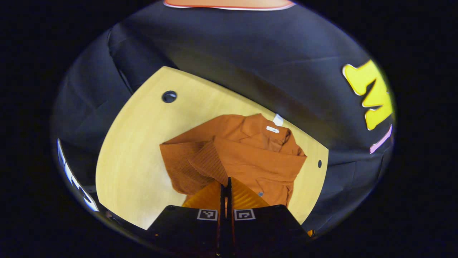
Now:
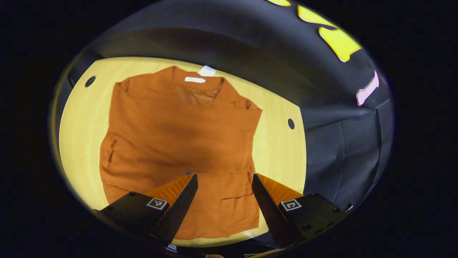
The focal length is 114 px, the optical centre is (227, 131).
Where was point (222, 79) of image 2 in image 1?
[288, 130]
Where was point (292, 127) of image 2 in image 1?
[319, 166]
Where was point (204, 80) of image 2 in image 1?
[278, 131]
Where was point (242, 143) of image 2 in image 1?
[291, 178]
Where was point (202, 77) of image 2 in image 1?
[276, 128]
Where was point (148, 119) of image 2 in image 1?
[239, 157]
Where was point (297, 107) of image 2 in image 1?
[327, 150]
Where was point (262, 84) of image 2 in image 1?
[311, 134]
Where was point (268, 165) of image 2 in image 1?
[299, 193]
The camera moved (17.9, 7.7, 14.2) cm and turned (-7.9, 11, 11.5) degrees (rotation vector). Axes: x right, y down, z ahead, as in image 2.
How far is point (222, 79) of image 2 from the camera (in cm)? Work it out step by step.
In image 1: (288, 130)
Lens distortion: too large to triangulate
Estimated depth ~ 33.0 cm
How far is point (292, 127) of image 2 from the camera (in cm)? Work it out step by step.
In image 1: (319, 166)
Lens distortion: too large to triangulate
Estimated depth ~ 45.7 cm
